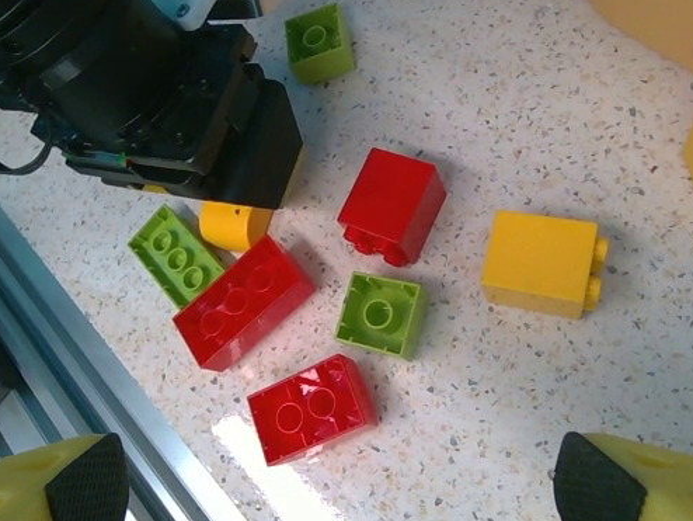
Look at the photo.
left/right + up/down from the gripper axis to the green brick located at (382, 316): 1.9 cm right and 5.7 cm down
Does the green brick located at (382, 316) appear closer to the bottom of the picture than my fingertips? no
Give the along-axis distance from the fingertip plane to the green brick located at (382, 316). 13.7 cm
